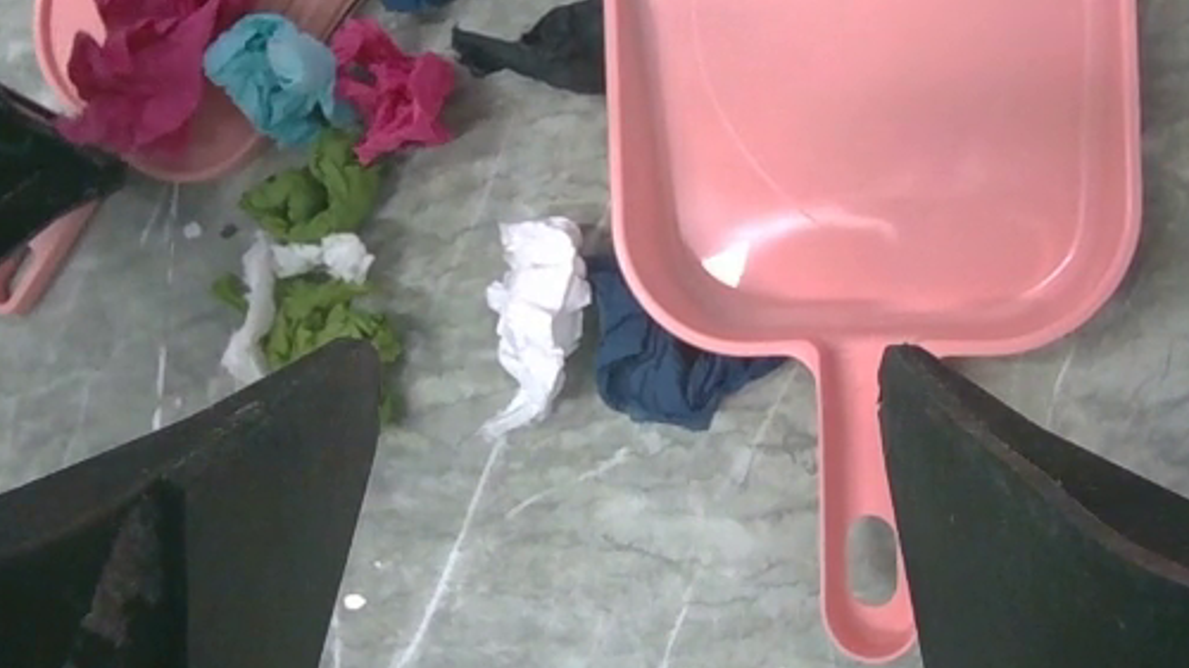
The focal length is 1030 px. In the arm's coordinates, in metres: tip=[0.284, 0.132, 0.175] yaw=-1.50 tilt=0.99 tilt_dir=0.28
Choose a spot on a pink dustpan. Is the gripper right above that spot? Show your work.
Pink dustpan: pixel (878, 105)
Spot straight below the gripper: (789, 345)
Error right in the image: about 0.022 m
Error up in the image: about 0.069 m
Image right, in the arm's axes = (cos(yaw), sin(yaw)) = (cos(-1.50), sin(-1.50)) = (0.071, -0.997)
Image up, in the arm's axes = (-sin(yaw), cos(yaw)) = (0.997, 0.071)
Move = error right * image right + error up * image up = 0.022 * (0.071, -0.997) + 0.069 * (0.997, 0.071) = (0.070, -0.017) m
New position = tip + move = (0.284, 0.132) + (0.070, -0.017) = (0.354, 0.115) m
Length of the move = sqrt(0.070^2 + (-0.017)^2) = 0.072 m
Lined up (within 0.02 m)? 0.072 >= 0.02, so no
